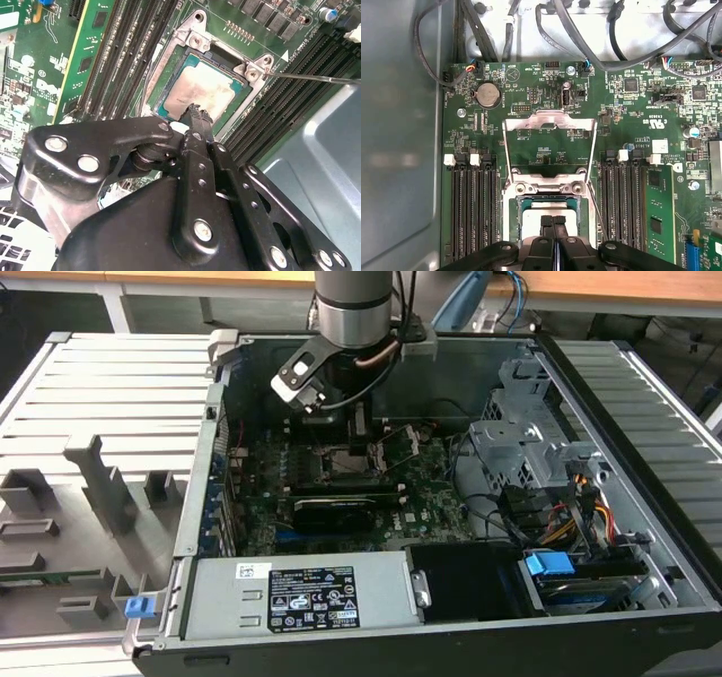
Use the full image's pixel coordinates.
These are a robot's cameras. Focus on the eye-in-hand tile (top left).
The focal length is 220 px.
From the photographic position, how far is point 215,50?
5.97 inches

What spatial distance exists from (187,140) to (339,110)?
13.2cm

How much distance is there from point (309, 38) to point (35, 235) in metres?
0.305

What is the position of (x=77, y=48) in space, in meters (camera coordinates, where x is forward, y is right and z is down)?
(0.124, -0.057, -0.048)

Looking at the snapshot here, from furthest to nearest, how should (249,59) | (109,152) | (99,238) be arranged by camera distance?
(249,59), (109,152), (99,238)

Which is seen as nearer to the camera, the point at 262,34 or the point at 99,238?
the point at 99,238

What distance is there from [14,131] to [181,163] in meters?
0.179

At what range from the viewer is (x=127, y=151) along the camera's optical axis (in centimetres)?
9.6

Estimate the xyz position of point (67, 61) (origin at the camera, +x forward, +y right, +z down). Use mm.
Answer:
(159, -80, -52)

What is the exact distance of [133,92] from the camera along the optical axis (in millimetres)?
170

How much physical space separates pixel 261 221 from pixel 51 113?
17.9cm

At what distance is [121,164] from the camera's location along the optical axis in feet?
0.321

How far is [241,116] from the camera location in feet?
0.600

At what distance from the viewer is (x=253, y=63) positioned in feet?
0.503

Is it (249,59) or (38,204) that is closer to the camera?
(38,204)

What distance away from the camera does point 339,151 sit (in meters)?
0.154

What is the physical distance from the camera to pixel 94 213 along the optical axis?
0.065 metres
